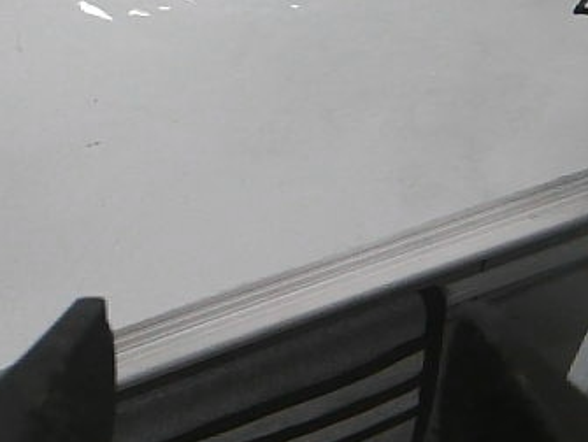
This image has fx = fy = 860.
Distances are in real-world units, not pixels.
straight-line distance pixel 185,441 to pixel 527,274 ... 197 millimetres
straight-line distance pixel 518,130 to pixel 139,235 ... 151 millimetres
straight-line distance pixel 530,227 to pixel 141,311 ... 154 millimetres
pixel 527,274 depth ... 472 millimetres
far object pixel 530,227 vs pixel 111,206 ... pixel 530,227
